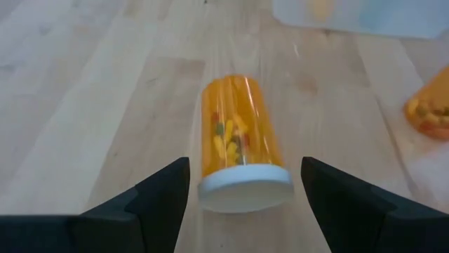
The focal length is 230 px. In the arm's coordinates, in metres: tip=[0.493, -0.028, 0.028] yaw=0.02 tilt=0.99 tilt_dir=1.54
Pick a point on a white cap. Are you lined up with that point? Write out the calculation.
White cap: pixel (245, 188)
Going straight down, the gripper lands at: (247, 168)
Error right in the picture ≈ -0.002 m
Error up in the picture ≈ -0.014 m
Picture right, in the arm's axes = (cos(yaw), sin(yaw)) = (cos(0.02), sin(0.02)) = (1.000, 0.020)
Picture up, in the arm's axes = (-sin(yaw), cos(yaw)) = (-0.020, 1.000)
Move = error right × picture right + error up × picture up = -0.002 × (1.000, 0.020) + (-0.014) × (-0.020, 1.000) = (-0.002, -0.014) m
Target = tip + move = (0.493, -0.028) + (-0.002, -0.014) = (0.491, -0.042) m
Length of the move = √((-0.002)² + (-0.014)²) = 0.014 m
Lined up (within 0.02 m)? 0.014 < 0.02, so yes
